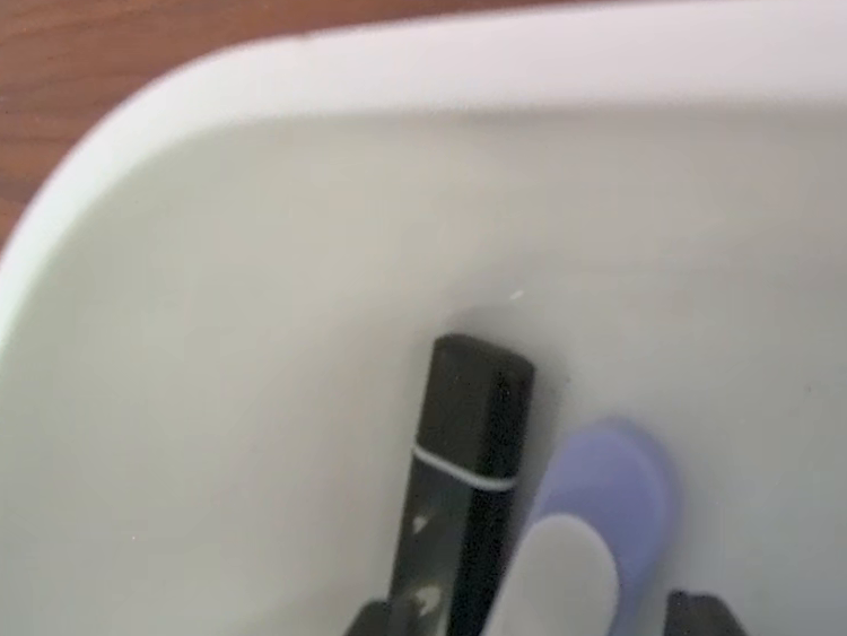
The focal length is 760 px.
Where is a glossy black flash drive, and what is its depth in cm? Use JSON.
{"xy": [469, 442], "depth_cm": 11.5}
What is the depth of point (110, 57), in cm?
18.2
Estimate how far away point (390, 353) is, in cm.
11.8
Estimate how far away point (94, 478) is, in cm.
8.6
